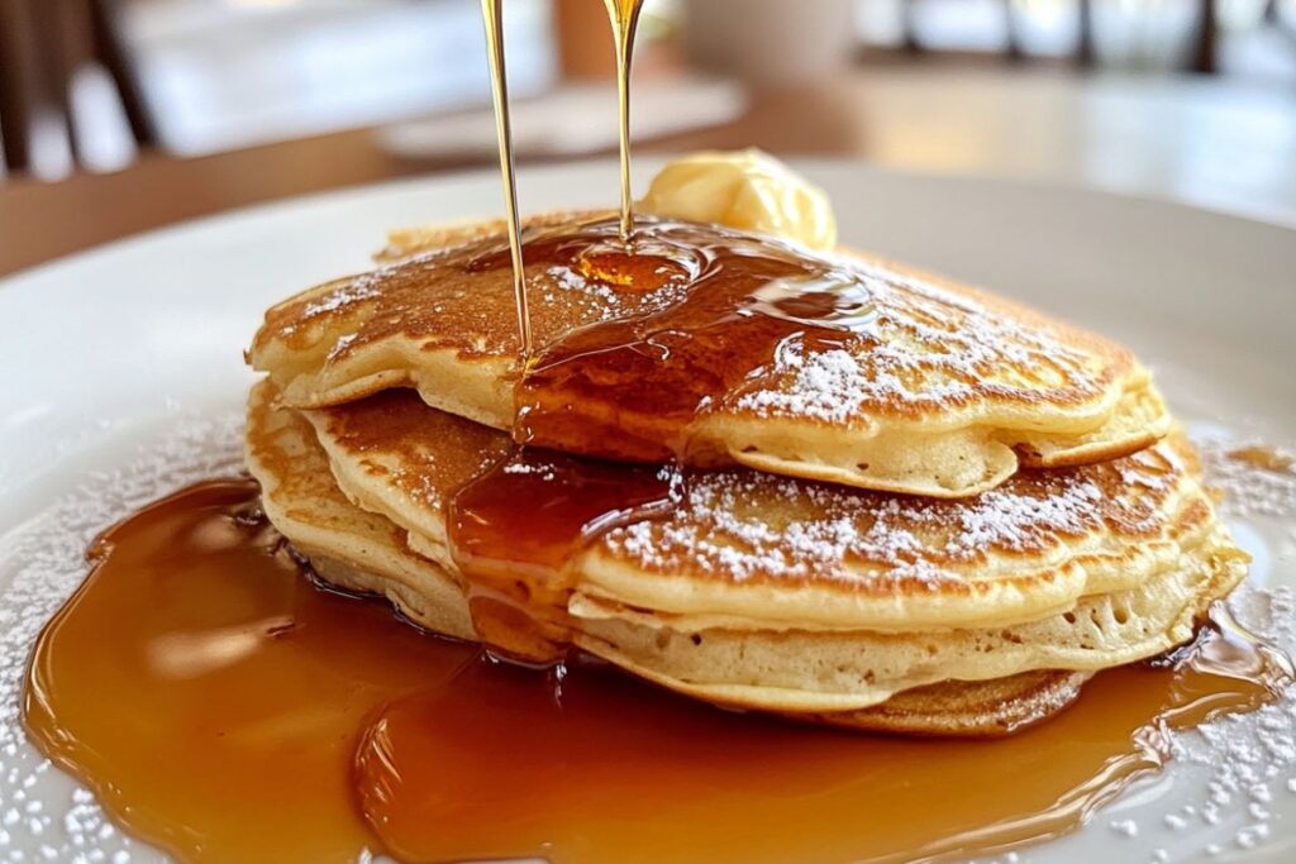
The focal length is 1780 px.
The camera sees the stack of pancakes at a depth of 209 mm.
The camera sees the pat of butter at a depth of 254 mm.
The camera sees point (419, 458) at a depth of 214 mm.
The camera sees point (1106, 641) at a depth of 207 mm.
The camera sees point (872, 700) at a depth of 198 mm.
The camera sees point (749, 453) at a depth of 205 mm.
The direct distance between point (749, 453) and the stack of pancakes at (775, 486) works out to 6 mm.
